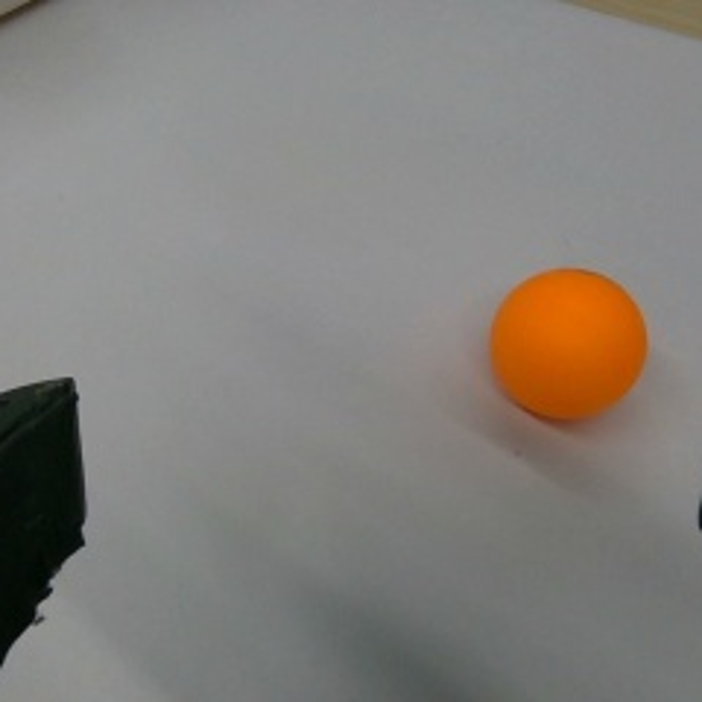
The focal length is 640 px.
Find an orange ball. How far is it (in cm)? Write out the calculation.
Location: (565, 343)
Opposite edges: (489, 346), (647, 346)
Size in the image = 647 - 489 = 158 px
Actual size ≈ 3.9 cm
Distance = focal length * actual size / size in the image = 640 * 3.9 / 158 = 15.8 cm
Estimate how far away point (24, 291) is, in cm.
21.4
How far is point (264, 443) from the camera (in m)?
0.177
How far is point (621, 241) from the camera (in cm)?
21.4
